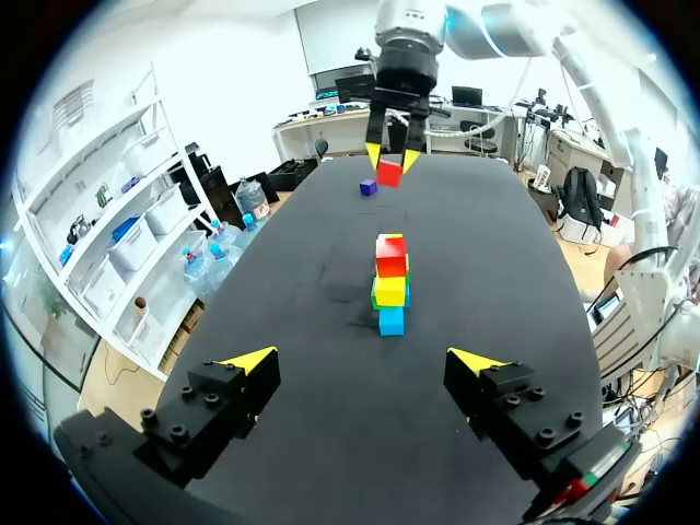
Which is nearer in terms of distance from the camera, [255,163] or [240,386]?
[240,386]

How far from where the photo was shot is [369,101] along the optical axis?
243mm

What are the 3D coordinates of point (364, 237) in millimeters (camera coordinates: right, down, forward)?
(8, -57, 443)

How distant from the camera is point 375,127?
0.254 metres

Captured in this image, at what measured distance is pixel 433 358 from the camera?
260mm

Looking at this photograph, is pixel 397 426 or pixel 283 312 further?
pixel 283 312

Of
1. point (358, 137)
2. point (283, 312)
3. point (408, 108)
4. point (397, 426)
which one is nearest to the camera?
point (397, 426)

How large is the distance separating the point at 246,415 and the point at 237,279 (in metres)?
0.404

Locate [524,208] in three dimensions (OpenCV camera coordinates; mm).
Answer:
(401, -145, 446)

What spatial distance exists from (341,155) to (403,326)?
10.999ft

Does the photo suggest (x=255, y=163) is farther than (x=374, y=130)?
Yes

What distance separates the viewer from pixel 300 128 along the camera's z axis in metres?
2.825

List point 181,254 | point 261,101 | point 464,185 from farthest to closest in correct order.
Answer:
point 261,101, point 181,254, point 464,185

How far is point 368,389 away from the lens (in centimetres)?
24.6

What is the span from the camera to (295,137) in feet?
9.282

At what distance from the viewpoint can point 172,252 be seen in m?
1.292

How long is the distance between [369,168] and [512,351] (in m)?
0.646

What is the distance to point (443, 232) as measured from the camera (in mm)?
420

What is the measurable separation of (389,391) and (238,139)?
275.0 centimetres

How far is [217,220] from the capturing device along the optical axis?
1.309 meters

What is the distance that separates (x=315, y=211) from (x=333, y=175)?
221 mm

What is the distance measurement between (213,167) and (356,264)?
74.14 inches

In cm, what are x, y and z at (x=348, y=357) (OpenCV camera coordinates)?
(-1.6, 11.5, 28.0)
